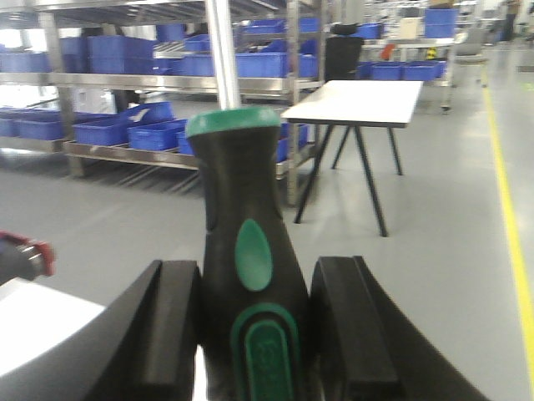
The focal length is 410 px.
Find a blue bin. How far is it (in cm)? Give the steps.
Location: (113, 46)
Edge pixels: (89, 46), (152, 48)
Apparent span = √((152 − 89)² + (48 − 46)²) = 63 px
Physical span ≈ 47.6 cm
Distance from the camera = focal length × physical span / apparent span = 410 × 47.6 / 63 = 309.8 cm
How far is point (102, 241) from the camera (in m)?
2.416
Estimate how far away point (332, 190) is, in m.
2.909
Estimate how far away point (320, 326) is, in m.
0.095
